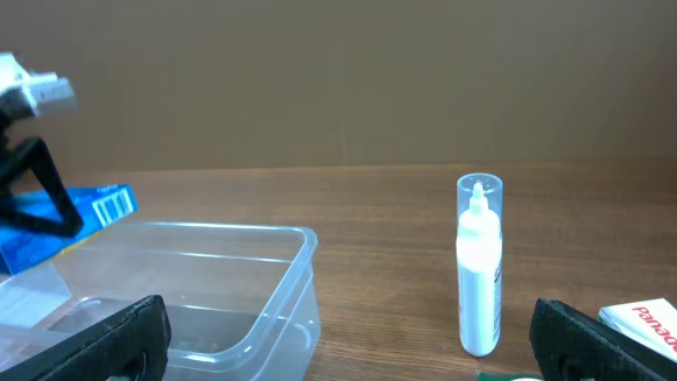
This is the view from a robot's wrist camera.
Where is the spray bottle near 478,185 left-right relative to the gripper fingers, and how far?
7.7 cm to the right
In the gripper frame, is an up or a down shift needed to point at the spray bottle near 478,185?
Down
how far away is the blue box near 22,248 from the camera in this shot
26.3 cm
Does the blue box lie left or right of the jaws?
Left
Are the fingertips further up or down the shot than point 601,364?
Up
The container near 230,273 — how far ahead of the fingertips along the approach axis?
20.4 cm
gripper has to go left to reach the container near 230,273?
Yes
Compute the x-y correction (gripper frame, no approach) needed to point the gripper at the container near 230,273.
12.0 cm to the left / 15.2 cm down
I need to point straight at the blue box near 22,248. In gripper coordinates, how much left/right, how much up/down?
23.8 cm to the left / 8.4 cm down
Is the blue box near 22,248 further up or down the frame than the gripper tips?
Up
